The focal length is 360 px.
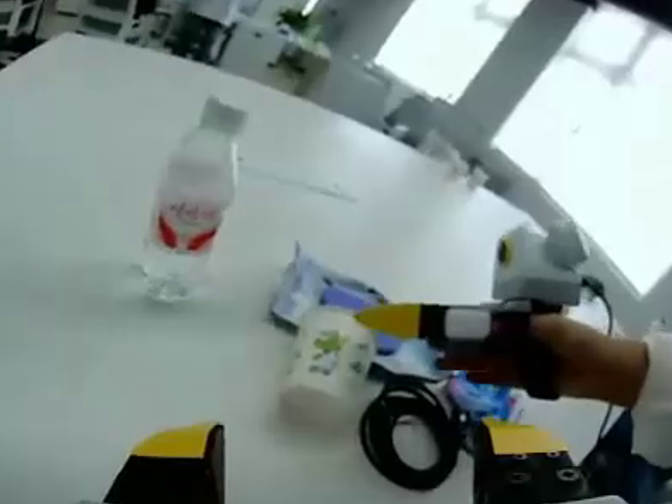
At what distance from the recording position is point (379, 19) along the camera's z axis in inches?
164.14

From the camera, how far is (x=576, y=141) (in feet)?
7.071

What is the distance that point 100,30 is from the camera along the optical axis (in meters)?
1.747

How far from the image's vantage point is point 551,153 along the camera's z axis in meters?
2.321

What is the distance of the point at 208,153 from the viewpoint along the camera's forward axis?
223 mm

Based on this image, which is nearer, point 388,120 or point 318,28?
point 388,120

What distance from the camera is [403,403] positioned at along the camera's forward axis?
327 millimetres

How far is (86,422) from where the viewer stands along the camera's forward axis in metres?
0.177

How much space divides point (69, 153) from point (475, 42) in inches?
144.89

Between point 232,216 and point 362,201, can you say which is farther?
point 362,201

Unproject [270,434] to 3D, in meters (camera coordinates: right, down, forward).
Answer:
(-0.050, 0.137, 0.247)

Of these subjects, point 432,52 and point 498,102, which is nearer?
point 498,102

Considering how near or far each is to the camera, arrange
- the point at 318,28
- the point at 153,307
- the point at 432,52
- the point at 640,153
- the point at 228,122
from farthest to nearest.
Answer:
the point at 432,52 → the point at 318,28 → the point at 640,153 → the point at 153,307 → the point at 228,122

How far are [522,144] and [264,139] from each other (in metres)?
2.530

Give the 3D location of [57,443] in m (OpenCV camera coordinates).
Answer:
(-0.176, 0.116, 0.154)

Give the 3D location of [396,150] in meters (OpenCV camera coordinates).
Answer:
(0.207, -0.350, 1.202)

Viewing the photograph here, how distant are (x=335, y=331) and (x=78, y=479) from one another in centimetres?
22.2

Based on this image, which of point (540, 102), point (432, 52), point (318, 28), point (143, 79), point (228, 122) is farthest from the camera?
point (432, 52)

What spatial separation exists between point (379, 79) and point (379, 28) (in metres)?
2.730

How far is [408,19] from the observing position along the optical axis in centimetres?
374.3

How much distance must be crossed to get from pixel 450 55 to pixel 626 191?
7.349ft

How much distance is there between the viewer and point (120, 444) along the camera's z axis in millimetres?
180

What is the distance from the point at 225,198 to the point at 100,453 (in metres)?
0.195
